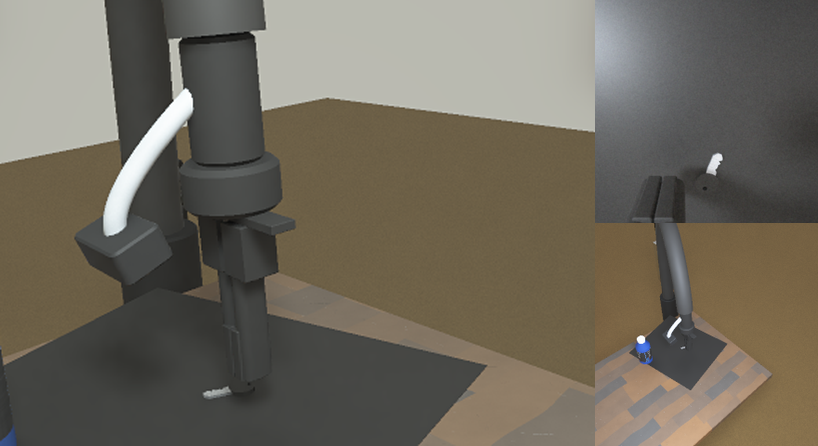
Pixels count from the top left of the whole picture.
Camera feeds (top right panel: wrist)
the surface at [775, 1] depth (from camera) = 5 inches
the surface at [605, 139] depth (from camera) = 5 inches
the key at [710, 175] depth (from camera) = 5 inches
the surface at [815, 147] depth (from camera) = 6 inches
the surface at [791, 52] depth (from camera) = 5 inches
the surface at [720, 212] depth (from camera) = 6 inches
